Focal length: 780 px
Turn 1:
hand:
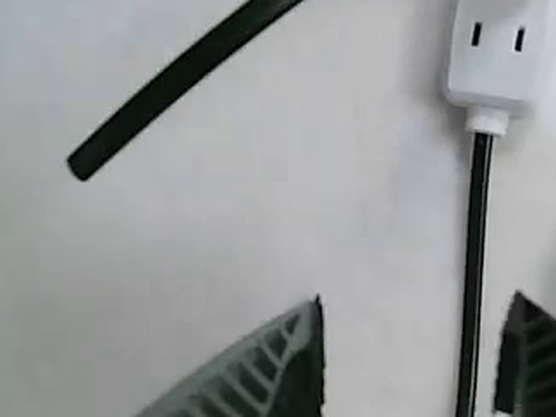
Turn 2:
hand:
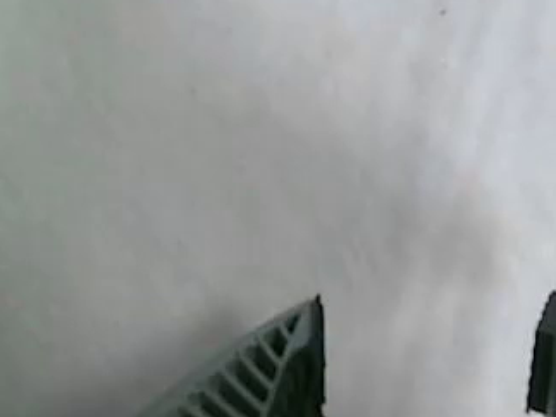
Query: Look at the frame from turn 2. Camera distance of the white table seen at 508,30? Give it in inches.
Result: It's 4.6 in away.
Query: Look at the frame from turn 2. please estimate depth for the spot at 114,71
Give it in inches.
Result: Around 5.3 in.
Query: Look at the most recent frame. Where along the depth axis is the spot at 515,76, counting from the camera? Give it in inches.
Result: I'd estimate 4.7 in.
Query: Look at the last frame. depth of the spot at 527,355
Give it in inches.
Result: It's 5.0 in away.
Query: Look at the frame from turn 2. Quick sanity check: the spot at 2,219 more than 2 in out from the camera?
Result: yes
